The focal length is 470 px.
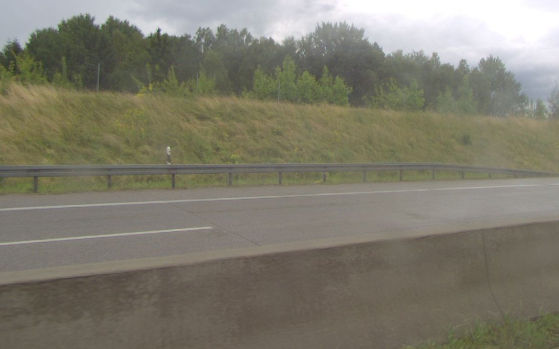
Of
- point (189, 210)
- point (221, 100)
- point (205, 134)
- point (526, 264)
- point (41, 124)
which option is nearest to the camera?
point (526, 264)

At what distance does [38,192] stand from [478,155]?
25003 mm

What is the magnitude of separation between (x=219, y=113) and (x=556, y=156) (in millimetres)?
24746

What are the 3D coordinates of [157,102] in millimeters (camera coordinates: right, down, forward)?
(-5839, -3344, 22508)

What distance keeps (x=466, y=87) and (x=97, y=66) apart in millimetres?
45790

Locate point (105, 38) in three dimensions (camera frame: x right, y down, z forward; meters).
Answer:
(-23.19, -17.54, 62.26)

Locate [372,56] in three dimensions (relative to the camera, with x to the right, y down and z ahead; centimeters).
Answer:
(1432, -1733, 7089)

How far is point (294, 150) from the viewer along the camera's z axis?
75.9 feet

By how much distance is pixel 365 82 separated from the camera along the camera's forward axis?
67191 mm

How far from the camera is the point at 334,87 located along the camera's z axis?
1279 inches

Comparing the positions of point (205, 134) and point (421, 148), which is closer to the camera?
point (205, 134)

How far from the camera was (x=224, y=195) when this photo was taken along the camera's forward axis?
12.7 m

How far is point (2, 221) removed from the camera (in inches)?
340

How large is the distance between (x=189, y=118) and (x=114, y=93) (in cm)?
369

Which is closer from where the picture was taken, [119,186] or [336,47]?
[119,186]

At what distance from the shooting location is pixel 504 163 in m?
29.3

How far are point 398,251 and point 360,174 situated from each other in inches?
770

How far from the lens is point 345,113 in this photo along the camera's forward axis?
28103 mm

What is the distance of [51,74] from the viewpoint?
23.8m

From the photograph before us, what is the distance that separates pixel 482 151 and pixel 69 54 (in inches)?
2389

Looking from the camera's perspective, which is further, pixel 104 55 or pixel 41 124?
pixel 104 55

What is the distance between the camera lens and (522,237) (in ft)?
13.9

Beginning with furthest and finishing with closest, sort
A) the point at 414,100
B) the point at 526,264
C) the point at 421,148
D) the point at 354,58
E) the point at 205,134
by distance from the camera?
the point at 354,58 > the point at 414,100 > the point at 421,148 > the point at 205,134 > the point at 526,264
